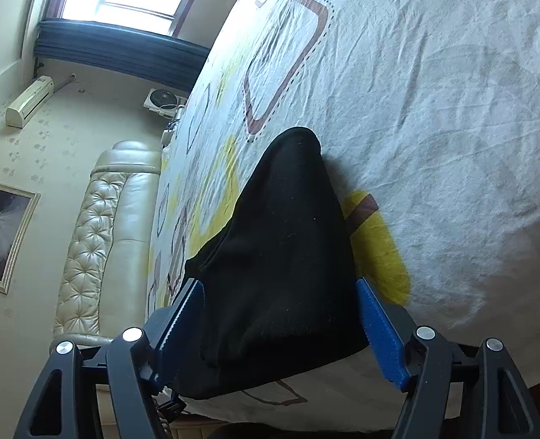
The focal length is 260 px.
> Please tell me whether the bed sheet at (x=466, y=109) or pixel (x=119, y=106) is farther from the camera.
Pixel (x=119, y=106)
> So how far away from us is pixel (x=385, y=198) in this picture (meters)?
Around 0.140m
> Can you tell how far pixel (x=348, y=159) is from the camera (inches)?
Around 6.8in
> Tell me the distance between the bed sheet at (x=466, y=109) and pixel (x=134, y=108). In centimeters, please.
Around 321.4cm
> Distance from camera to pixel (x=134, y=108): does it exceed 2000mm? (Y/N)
Y
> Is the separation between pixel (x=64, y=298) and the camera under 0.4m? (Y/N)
N
